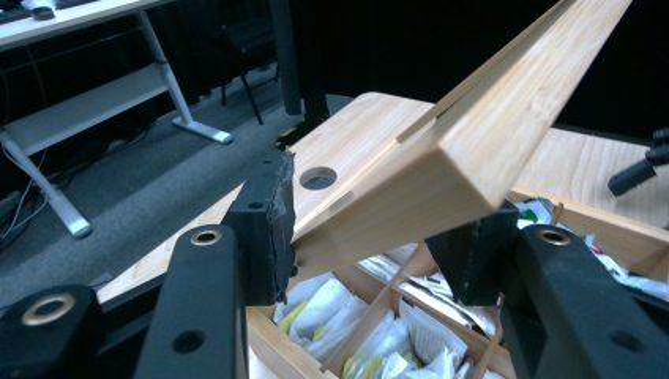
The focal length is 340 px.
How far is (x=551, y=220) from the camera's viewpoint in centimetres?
26.1

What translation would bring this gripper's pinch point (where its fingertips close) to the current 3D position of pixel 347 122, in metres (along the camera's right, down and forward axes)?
(0.017, -0.105, 0.449)

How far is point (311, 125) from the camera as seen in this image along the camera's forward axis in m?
1.667

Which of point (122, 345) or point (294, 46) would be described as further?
point (294, 46)

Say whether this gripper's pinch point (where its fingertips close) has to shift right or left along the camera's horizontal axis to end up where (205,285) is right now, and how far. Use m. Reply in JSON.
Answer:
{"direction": "left", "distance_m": 0.028}

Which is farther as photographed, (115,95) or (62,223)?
(115,95)

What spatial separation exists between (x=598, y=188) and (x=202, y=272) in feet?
1.479

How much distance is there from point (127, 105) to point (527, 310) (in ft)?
6.879

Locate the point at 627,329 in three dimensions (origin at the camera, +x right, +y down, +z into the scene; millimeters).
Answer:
(44, 21, 51)

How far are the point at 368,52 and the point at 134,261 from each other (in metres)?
1.126

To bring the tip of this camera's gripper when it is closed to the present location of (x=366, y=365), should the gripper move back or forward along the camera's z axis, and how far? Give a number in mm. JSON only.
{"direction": "forward", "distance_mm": 105}

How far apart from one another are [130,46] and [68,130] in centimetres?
52.5

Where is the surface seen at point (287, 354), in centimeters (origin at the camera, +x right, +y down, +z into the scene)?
(-2.8, 9.9, 20.5)

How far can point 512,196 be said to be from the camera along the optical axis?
0.948ft

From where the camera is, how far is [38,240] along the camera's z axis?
1.436 m

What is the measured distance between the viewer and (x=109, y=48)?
168.8 cm

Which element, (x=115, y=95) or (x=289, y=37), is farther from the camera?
(x=115, y=95)

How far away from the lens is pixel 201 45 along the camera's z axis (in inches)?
83.06

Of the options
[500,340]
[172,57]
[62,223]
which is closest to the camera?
[500,340]

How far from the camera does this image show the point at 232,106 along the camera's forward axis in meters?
2.195

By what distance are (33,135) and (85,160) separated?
37.0 cm

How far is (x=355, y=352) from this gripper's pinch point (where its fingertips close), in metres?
0.156

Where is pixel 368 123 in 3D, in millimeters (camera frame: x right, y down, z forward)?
(54, -104, 543)

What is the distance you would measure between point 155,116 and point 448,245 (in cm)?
241.5

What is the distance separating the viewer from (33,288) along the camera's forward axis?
1239 mm

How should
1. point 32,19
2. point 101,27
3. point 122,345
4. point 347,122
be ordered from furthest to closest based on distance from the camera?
point 101,27
point 32,19
point 347,122
point 122,345

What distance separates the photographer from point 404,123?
0.528 m
